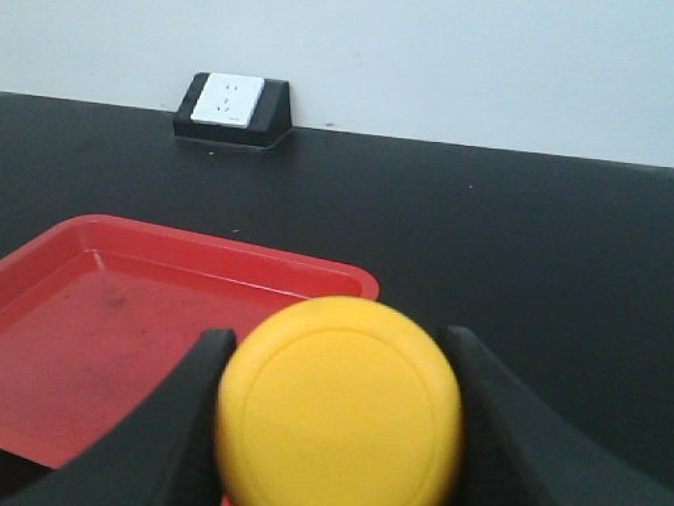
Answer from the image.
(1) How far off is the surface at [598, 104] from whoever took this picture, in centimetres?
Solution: 80.4 centimetres
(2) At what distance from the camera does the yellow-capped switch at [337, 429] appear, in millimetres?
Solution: 97 millimetres
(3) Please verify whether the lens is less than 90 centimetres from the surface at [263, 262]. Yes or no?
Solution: Yes
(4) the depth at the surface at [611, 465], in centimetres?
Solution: 7.7 centimetres
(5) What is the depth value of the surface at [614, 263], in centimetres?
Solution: 63.3 centimetres
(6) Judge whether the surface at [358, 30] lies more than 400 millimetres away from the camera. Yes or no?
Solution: Yes
